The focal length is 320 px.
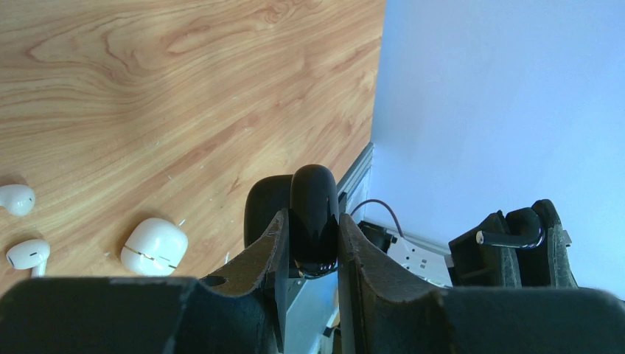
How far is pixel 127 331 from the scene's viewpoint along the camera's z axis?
3.1 centimetres

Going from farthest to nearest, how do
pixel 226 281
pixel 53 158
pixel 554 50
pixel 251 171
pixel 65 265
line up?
pixel 554 50, pixel 251 171, pixel 65 265, pixel 53 158, pixel 226 281

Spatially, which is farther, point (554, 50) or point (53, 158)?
point (554, 50)

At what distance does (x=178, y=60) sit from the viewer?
24.1cm

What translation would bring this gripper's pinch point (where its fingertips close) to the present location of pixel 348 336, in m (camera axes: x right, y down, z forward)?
(0.011, 0.031, -0.052)

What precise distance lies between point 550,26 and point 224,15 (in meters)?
0.61

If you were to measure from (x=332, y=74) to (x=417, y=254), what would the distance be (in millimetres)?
358

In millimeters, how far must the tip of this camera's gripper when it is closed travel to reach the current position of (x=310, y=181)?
17

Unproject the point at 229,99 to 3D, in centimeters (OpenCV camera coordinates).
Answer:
(-8.5, -7.7, 30.5)

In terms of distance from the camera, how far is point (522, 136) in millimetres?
706

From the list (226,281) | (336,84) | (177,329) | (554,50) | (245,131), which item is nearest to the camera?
(177,329)

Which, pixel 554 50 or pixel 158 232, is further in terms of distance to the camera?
pixel 554 50

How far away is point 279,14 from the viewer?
0.34m

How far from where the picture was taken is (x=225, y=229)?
14.14 inches

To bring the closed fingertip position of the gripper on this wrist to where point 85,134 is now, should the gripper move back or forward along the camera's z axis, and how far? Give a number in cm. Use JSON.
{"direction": "forward", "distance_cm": 4.5}

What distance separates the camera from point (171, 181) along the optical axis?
26.8 cm

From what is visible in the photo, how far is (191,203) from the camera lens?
11.75 inches

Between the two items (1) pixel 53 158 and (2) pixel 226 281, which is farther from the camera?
(1) pixel 53 158

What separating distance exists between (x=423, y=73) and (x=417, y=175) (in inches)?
11.09

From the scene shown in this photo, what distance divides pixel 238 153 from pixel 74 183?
6.41 inches

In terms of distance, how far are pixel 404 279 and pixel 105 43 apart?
216mm

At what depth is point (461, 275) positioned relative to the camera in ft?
0.72

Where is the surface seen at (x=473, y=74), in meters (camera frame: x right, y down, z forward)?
(0.333, -0.227, 0.679)

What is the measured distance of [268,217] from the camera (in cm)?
16.4

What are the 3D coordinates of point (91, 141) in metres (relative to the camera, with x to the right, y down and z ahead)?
(-0.144, -0.024, 0.199)

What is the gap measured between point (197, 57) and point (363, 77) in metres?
0.45

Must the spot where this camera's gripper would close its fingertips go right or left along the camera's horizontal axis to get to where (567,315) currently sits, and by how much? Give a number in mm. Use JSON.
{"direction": "right", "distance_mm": 27}
